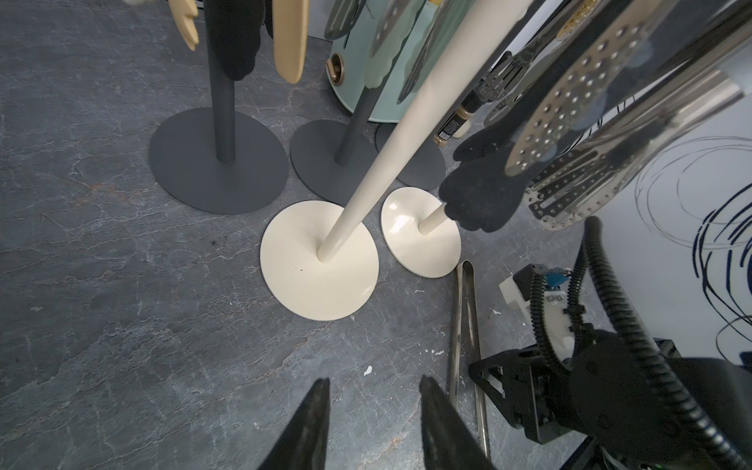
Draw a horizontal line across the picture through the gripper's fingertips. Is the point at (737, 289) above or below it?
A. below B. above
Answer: B
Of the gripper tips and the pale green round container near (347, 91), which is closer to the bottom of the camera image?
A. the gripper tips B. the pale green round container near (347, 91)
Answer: A
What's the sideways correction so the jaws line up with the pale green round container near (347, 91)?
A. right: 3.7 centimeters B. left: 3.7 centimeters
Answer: B
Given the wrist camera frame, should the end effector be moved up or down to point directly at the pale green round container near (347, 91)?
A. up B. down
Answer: A
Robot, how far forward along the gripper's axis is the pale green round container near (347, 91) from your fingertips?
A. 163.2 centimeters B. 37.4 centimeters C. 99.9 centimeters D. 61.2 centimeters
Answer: B
